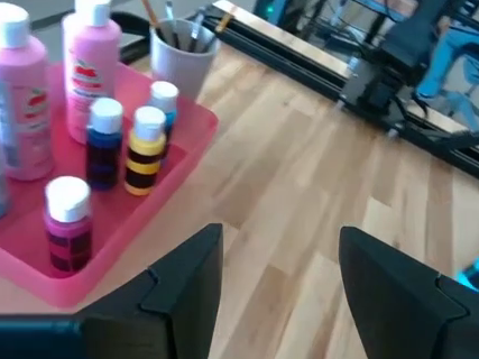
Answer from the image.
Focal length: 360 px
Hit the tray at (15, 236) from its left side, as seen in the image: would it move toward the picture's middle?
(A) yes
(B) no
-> A
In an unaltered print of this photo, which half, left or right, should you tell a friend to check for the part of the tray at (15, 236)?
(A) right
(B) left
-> B
